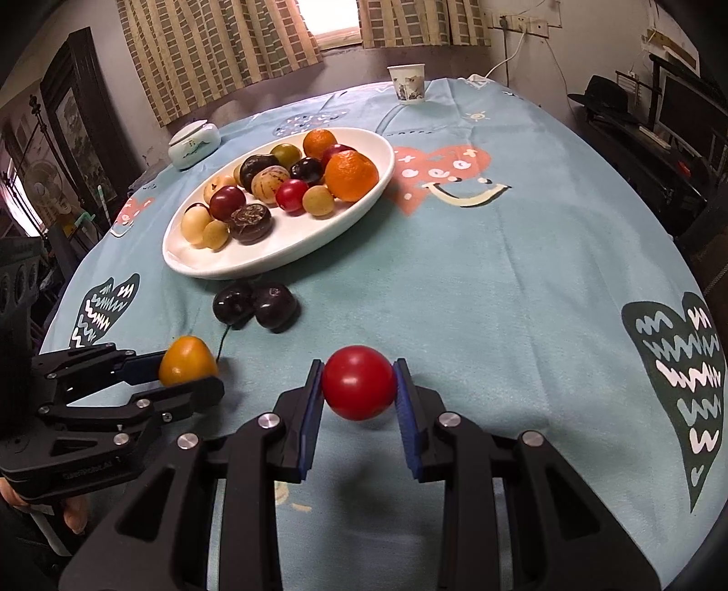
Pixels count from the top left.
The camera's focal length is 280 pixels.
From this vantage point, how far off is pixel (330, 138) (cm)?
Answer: The estimated depth of pixel (330, 138) from the camera is 27.1 cm.
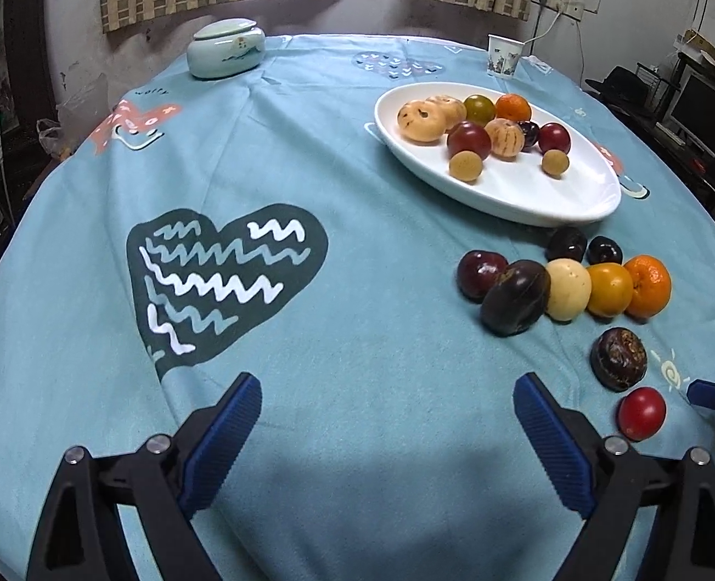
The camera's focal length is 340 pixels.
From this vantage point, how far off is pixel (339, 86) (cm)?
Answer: The estimated depth of pixel (339, 86) from the camera is 39.6 cm.
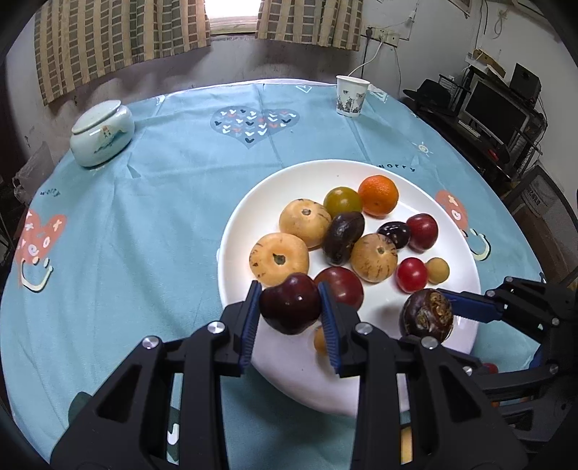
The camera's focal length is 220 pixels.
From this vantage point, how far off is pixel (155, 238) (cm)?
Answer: The estimated depth of pixel (155, 238) from the camera is 19.9 cm.
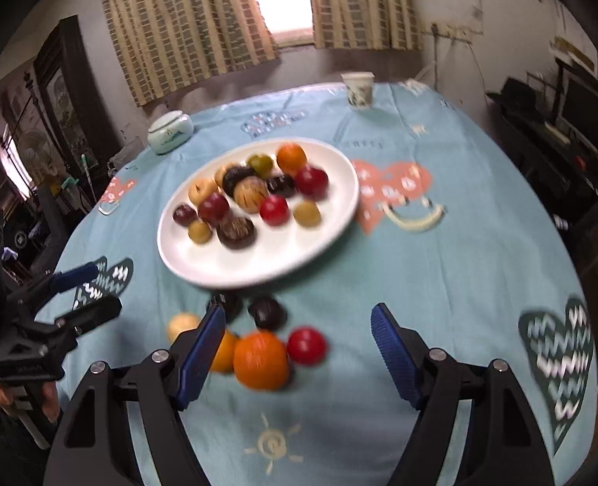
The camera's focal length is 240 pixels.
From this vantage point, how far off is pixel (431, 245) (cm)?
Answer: The estimated depth of pixel (431, 245) from the camera is 21.3 cm.
